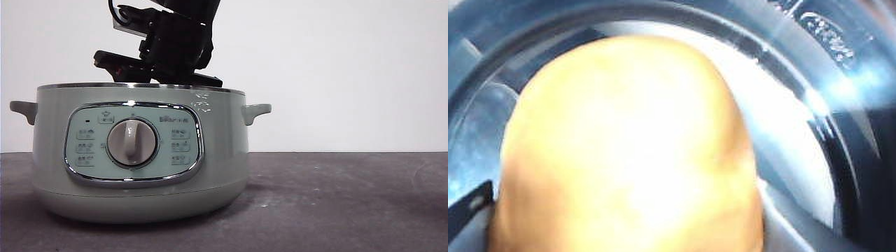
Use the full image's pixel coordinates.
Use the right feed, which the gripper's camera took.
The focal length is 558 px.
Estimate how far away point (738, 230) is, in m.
0.105
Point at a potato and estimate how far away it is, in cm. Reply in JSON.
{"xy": [624, 201], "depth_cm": 9.5}
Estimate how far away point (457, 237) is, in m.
0.100
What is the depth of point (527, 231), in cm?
9.9
